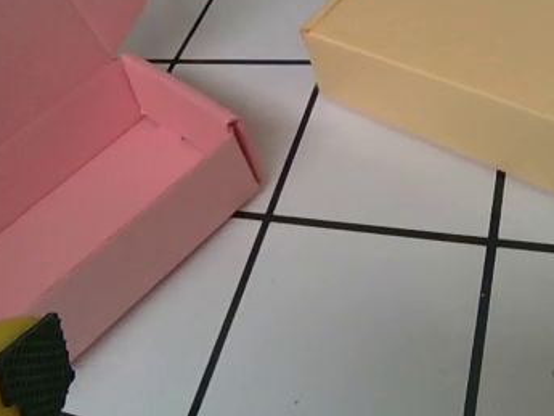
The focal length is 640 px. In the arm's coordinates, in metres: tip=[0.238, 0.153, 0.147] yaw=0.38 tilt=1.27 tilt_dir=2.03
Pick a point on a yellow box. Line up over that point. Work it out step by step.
Yellow box: pixel (535, 58)
Spot straight below the gripper: below the image
Gap right in the image ≈ 0.062 m
Gap up in the image ≈ 0.154 m
Image right, in the arm's axes = (cos(yaw), sin(yaw)) = (cos(0.38), sin(0.38)) = (0.929, 0.371)
Image up, in the arm's axes = (-sin(yaw), cos(yaw)) = (-0.371, 0.929)
Move = gap right · image right + gap up · image up = 0.062 · (0.929, 0.371) + 0.154 · (-0.371, 0.929) = (0.000, 0.166) m
New position = tip + move = (0.238, 0.153) + (0.000, 0.166) = (0.238, 0.319) m
Length of the move = √(0.000² + 0.166²) = 0.166 m
Already lined up (within 0.02 m)? 0.166 ≥ 0.02, so no
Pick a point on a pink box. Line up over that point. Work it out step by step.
Pink box: pixel (10, 167)
Spot straight below the gripper: below the image
Gap right in the image ≈ -0.187 m
Gap up in the image ≈ 0.160 m
Image right, in the arm's axes = (cos(yaw), sin(yaw)) = (cos(0.38), sin(0.38)) = (0.929, 0.371)
Image up, in the arm's axes = (-sin(yaw), cos(yaw)) = (-0.371, 0.929)
Move = gap right · image right + gap up · image up = -0.187 · (0.929, 0.371) + 0.160 · (-0.371, 0.929) = (-0.233, 0.079) m
New position = tip + move = (0.238, 0.153) + (-0.233, 0.079) = (0.005, 0.232) m
Length of the move = √((-0.233)² + 0.079²) = 0.246 m
Already lined up (within 0.02 m)? 0.246 ≥ 0.02, so no
